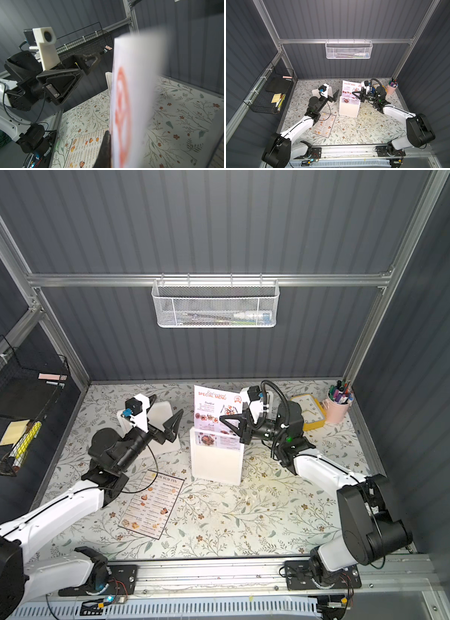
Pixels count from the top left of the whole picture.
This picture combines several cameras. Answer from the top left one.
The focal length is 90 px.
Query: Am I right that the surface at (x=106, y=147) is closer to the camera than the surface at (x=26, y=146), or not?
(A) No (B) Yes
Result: B
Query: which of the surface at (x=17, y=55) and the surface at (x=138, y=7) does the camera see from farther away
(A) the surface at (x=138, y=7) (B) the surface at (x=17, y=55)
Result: A
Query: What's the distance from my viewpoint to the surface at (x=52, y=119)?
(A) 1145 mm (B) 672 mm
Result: B
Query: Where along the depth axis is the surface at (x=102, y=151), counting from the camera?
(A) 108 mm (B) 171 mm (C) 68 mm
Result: C
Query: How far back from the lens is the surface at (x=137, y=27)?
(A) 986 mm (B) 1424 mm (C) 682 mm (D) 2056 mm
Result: C
